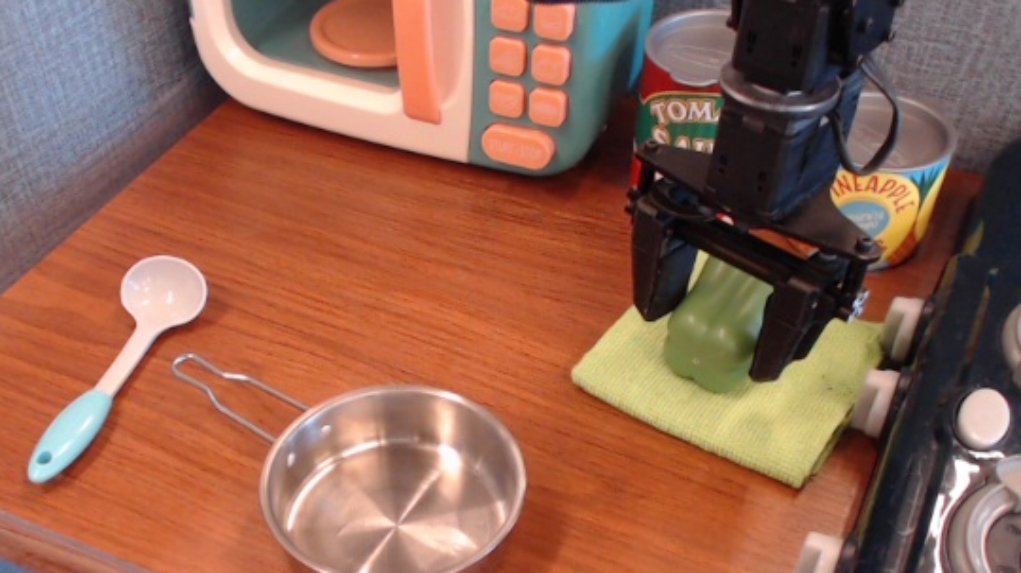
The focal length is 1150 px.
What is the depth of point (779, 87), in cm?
37.8
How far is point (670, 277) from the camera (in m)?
0.463
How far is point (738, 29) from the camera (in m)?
0.390
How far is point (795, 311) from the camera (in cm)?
41.2
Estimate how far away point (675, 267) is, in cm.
46.3
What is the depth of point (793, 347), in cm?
42.3
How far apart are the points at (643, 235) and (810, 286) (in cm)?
7.2
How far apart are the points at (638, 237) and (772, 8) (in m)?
0.107
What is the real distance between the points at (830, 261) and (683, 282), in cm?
7.7
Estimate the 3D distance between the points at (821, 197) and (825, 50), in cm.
6.4
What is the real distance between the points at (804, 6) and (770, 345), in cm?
12.3
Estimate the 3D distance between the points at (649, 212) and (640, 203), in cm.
0.6
